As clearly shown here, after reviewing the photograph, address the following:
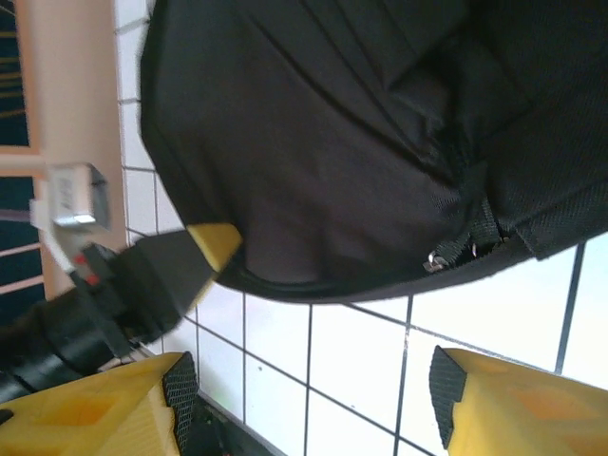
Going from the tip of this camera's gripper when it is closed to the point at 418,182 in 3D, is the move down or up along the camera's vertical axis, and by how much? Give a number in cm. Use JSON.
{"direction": "up", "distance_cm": 6.2}

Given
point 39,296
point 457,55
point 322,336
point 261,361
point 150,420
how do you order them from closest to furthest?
point 150,420 → point 457,55 → point 322,336 → point 261,361 → point 39,296

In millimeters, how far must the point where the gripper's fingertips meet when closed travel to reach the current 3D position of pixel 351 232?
152

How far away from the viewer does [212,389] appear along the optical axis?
1.650ft

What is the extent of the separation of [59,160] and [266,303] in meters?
0.420

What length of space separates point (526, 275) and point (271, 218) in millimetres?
173

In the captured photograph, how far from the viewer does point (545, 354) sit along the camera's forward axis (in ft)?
0.760

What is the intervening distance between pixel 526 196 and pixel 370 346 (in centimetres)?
20.1

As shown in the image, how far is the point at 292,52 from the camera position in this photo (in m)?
0.249

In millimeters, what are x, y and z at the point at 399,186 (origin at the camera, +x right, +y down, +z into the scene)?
(55, -26, 215)

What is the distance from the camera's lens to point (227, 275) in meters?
0.275

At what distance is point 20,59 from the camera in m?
0.525

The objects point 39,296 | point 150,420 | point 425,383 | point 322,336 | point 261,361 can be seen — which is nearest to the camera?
point 150,420

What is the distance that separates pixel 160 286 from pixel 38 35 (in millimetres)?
520

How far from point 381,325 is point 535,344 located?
0.112m

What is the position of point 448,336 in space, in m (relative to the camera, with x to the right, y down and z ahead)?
(0.106, 0.076, 0.272)

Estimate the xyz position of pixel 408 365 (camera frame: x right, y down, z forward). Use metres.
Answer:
(0.083, 0.106, 0.298)

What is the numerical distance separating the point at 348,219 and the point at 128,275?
0.144m

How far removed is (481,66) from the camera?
0.186 m

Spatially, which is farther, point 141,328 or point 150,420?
point 141,328

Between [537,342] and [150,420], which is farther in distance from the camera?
[537,342]

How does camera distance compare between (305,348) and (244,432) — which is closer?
(305,348)

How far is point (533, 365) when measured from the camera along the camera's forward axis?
0.237 meters

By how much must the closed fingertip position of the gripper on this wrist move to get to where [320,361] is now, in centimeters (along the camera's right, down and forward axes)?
(1.4, 9.1, 26.9)

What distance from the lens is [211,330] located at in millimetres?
486

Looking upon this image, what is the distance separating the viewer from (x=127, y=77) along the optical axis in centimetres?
55.1

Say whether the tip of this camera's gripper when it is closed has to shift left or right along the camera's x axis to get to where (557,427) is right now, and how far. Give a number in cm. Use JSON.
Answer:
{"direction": "right", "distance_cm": 3.7}
